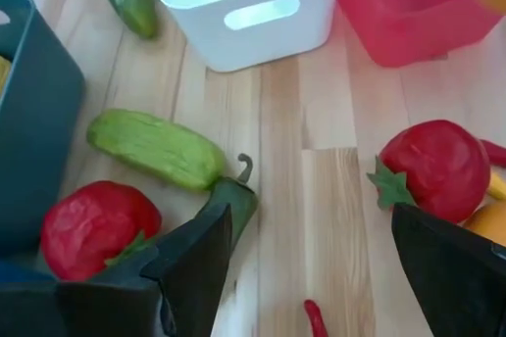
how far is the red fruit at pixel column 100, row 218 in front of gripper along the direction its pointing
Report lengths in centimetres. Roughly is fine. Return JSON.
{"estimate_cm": 7}
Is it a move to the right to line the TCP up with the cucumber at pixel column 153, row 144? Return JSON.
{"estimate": false}
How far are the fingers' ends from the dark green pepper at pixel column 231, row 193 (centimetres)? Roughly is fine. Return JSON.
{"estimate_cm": 11}
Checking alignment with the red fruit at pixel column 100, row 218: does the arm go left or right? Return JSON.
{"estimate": "left"}
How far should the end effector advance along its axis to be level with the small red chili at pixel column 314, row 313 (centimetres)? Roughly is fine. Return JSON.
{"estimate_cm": 6}
